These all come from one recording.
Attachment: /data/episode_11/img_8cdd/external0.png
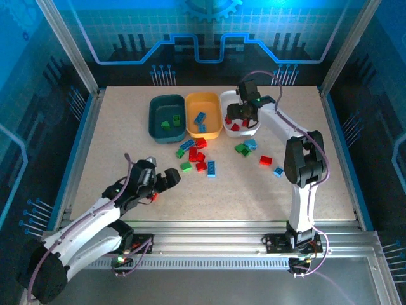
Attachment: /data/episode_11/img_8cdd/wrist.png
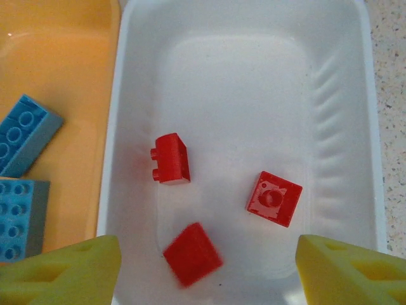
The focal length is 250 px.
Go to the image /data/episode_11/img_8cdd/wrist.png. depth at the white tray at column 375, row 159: 14.3cm.
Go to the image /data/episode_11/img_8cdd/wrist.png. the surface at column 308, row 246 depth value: 8.3cm.
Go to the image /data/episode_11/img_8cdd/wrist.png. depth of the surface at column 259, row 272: 19.7cm.
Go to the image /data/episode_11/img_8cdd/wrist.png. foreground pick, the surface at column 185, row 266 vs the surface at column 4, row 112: The surface at column 185, row 266.
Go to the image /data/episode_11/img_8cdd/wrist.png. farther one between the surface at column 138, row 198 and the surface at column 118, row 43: The surface at column 138, row 198.
